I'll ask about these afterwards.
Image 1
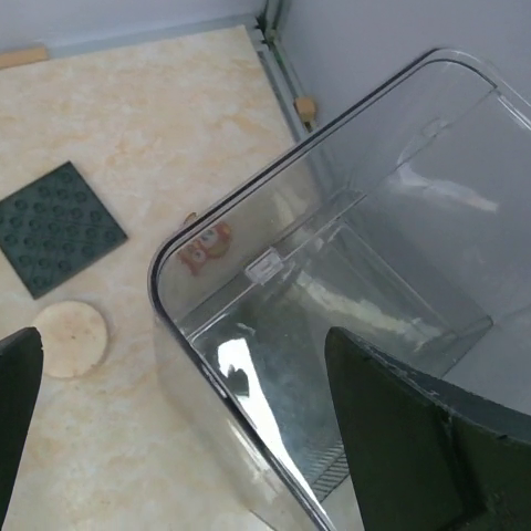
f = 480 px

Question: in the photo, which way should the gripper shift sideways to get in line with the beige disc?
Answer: left

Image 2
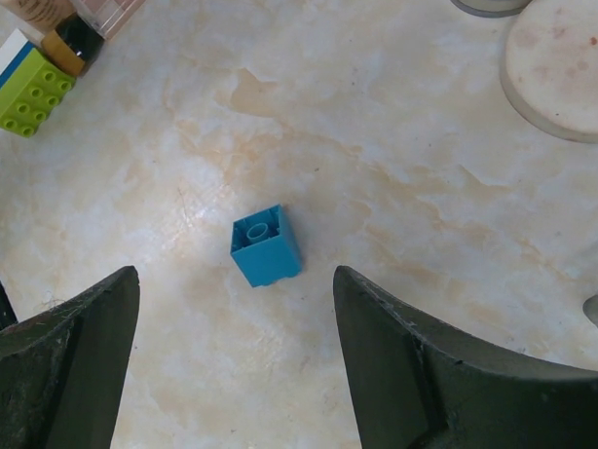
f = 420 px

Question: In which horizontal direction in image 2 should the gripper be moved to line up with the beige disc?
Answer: right

